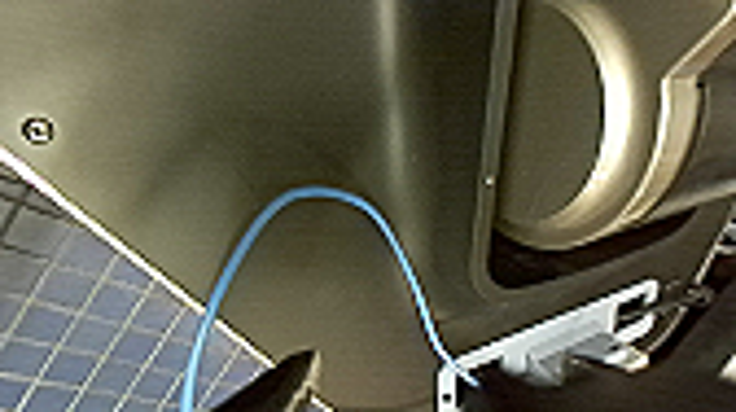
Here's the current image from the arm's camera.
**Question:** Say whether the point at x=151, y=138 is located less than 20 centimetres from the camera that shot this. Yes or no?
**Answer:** Yes.

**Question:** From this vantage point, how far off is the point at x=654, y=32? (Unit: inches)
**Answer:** That's 4.9 inches.

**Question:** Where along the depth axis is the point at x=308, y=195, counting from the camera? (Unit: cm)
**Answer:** Somewhere near 18.4 centimetres.

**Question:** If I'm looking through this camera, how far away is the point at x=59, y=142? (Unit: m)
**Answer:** 0.140 metres or so.

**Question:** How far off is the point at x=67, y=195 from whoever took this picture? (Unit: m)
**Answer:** I'd estimate 0.145 metres.

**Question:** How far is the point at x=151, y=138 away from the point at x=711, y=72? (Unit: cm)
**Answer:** Roughly 20.2 centimetres.

